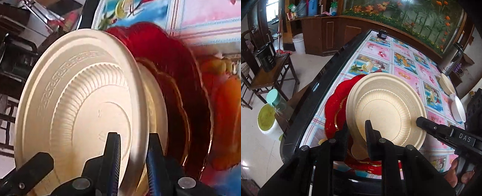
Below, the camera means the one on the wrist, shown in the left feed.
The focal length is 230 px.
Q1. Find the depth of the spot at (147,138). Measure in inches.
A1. The depth is 4 inches.

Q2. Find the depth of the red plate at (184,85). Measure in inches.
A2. The depth is 6 inches.

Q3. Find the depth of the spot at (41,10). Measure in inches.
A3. The depth is 87 inches.

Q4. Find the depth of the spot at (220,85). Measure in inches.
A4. The depth is 7 inches.

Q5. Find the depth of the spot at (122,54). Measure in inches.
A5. The depth is 5 inches.

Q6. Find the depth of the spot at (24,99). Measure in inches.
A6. The depth is 8 inches.

